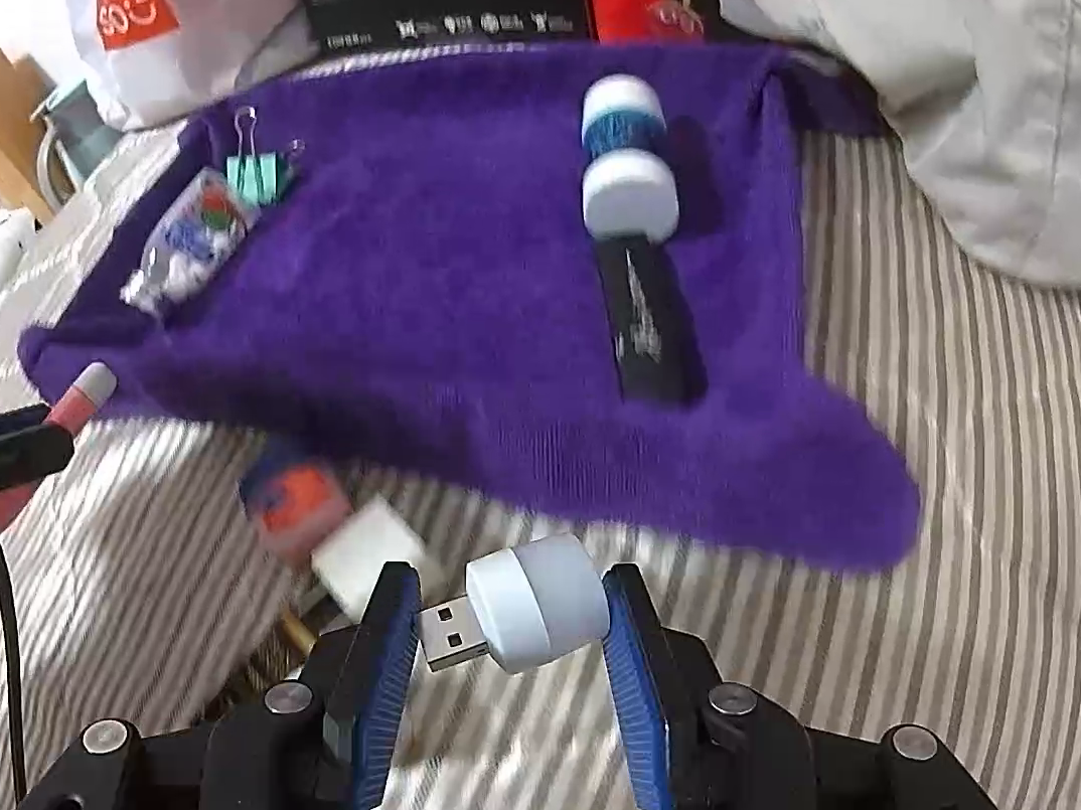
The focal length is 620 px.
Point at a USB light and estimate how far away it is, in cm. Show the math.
Pixel: (531, 614)
Endpoints: (491, 553), (530, 669)
Span in pixels = sqrt((530 - 491)^2 + (669 - 553)^2) = 122 px
True span: about 2.2 cm
Depth = focal length * true span / span in pixels = 620 * 2.2 / 122 = 11.2 cm
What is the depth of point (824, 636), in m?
0.153
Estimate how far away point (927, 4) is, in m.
0.145
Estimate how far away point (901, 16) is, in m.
0.153
